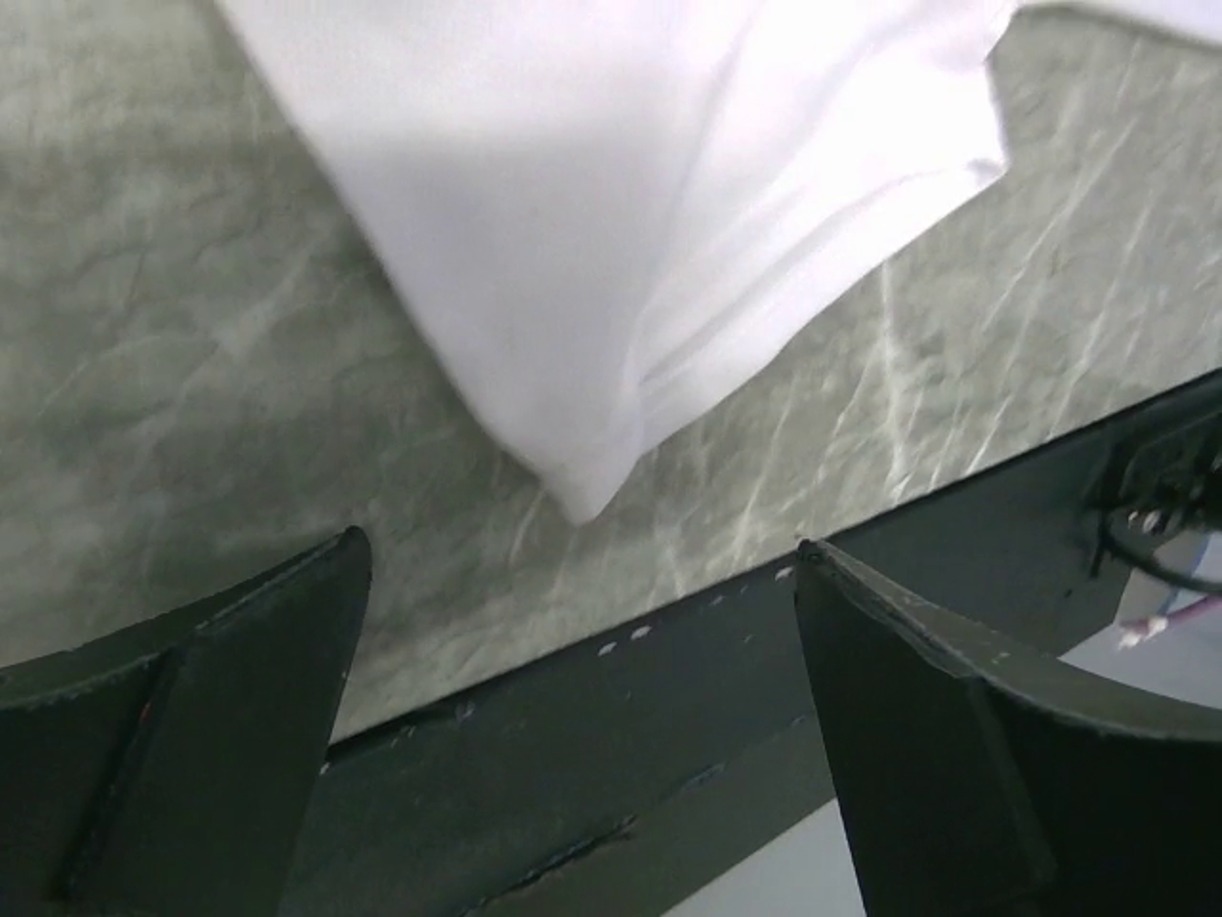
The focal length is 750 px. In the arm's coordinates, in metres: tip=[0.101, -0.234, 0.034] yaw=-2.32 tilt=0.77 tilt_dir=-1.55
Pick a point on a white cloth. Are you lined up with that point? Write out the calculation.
White cloth: at (608, 199)
Going straight down, the gripper lands at: (516, 506)
Gap right in the image ≈ 0.023 m
Gap up in the image ≈ 0.065 m
Image right, in the arm's axes = (cos(yaw), sin(yaw)) = (cos(-2.32), sin(-2.32)) = (-0.681, -0.732)
Image up, in the arm's axes = (-sin(yaw), cos(yaw)) = (0.732, -0.681)
Move = gap right * image right + gap up * image up = 0.023 * (-0.681, -0.732) + 0.065 * (0.732, -0.681) = (0.032, -0.061) m
Target = tip + move = (0.101, -0.234) + (0.032, -0.061) = (0.133, -0.295) m
Distance to move = sqrt(0.032^2 + (-0.061)^2) = 0.069 m
Lined up (within 0.02 m)? 0.069 >= 0.02, so no
